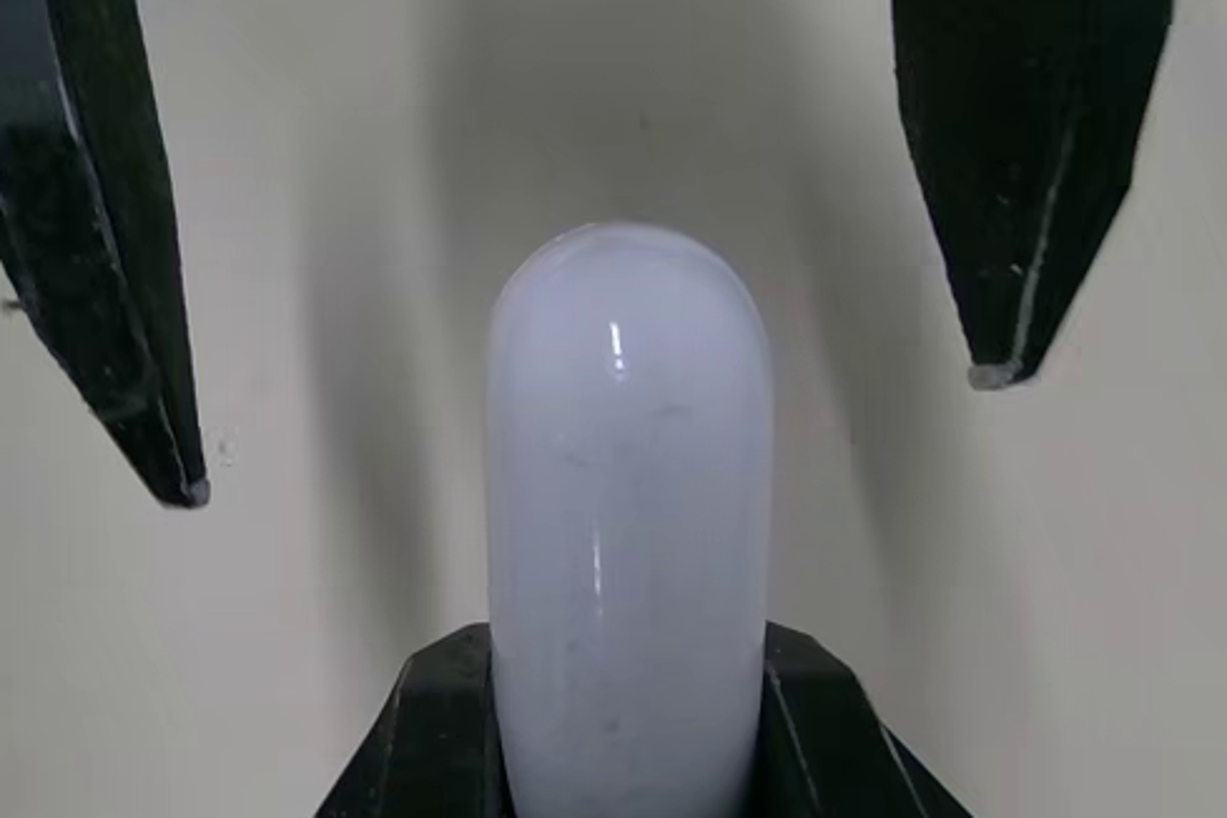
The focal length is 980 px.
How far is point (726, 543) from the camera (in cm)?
6.9
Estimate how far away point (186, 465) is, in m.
0.08
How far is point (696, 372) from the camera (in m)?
0.07
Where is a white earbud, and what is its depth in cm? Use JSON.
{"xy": [628, 397], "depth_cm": 6.6}
